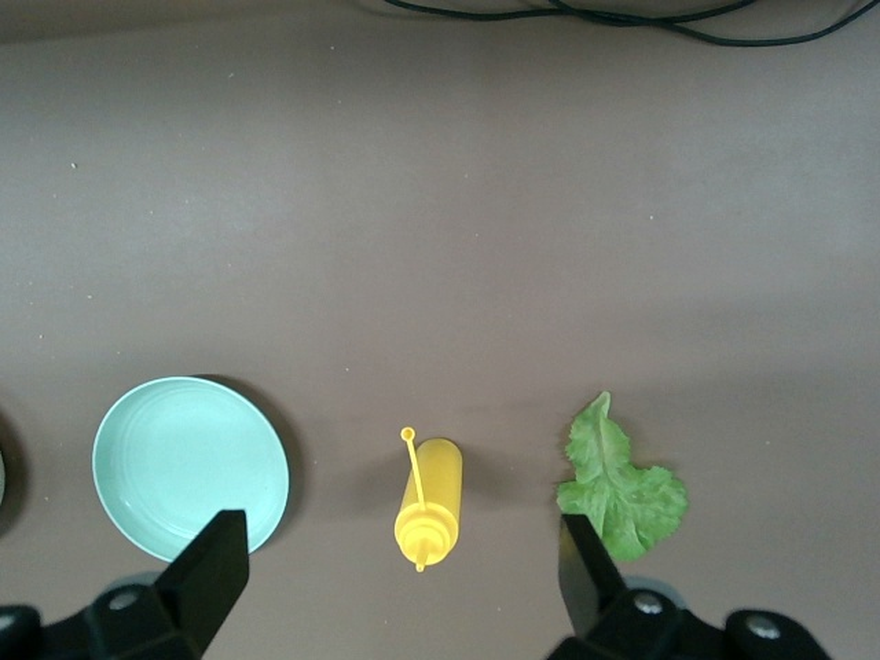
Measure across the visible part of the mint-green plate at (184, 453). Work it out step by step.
True size ≈ 19.6 cm
Edge pixels: (93, 478), (283, 455)
Size in pixels = √((283 − 93)² + (478 − 455)²) = 191 px
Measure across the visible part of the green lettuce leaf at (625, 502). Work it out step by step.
True size ≈ 13.9 cm
Edge pixels: (571, 434), (657, 541)
Size in pixels = √((657 − 571)² + (541 − 434)²) = 137 px
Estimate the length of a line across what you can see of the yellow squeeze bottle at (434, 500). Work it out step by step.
True size ≈ 4.5 cm
Edge pixels: (403, 499), (459, 502)
Size in pixels = √((459 − 403)² + (502 − 499)²) = 56 px
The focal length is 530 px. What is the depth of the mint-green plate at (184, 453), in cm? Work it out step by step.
Distance from the camera = focal length × true size / size in pixels = 530 × 19.6 / 191 = 54.4 cm
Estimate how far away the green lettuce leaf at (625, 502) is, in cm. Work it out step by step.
Distance from the camera = focal length × true size / size in pixels = 530 × 13.9 / 137 = 53.8 cm
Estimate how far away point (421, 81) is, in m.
0.472
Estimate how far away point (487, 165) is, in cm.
48.1
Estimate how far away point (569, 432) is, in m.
0.517
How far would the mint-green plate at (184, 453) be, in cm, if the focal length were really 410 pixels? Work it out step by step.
Distance from the camera = focal length × true size / size in pixels = 410 × 19.6 / 191 = 42.1 cm
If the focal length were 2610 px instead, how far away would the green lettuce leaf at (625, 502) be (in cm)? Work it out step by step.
Distance from the camera = focal length × true size / size in pixels = 2610 × 13.9 / 137 = 264.8 cm
